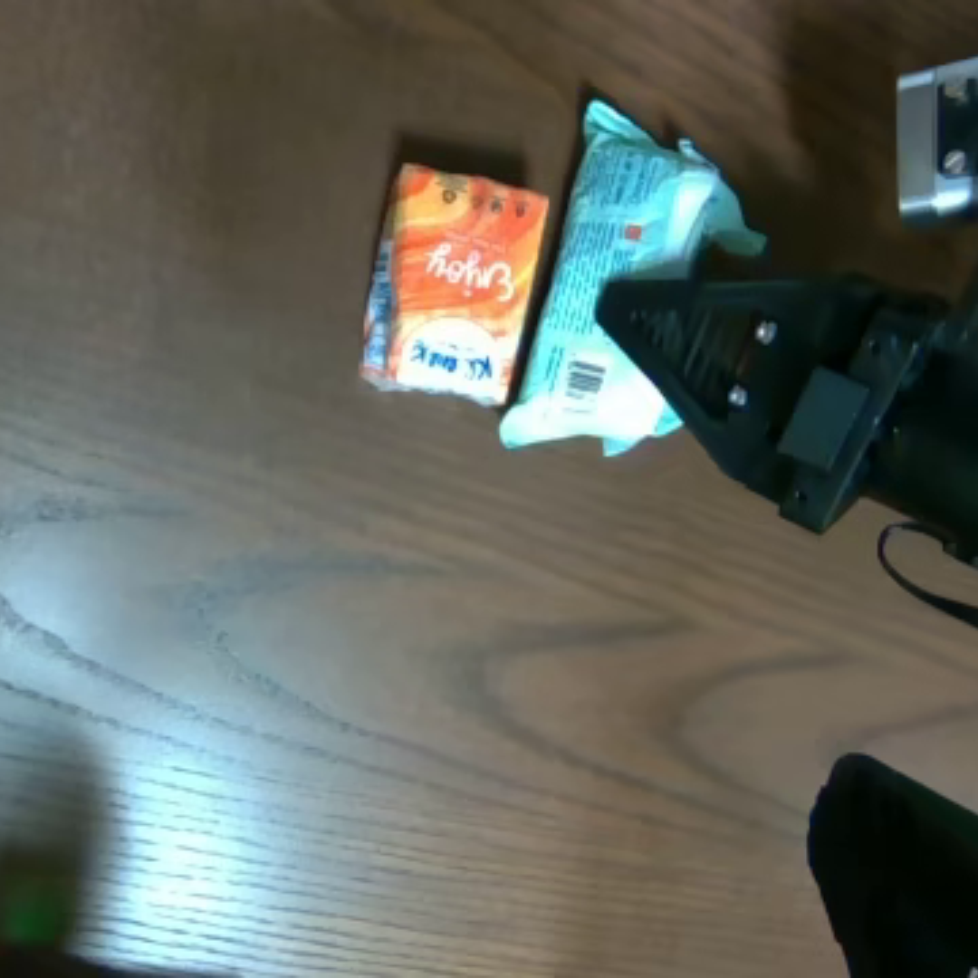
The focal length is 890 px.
Any idea how wide the orange box @ 463,240 is? 0.053 meters.
If I'm looking through this camera, how far away is the orange box @ 463,240? 0.297 meters.
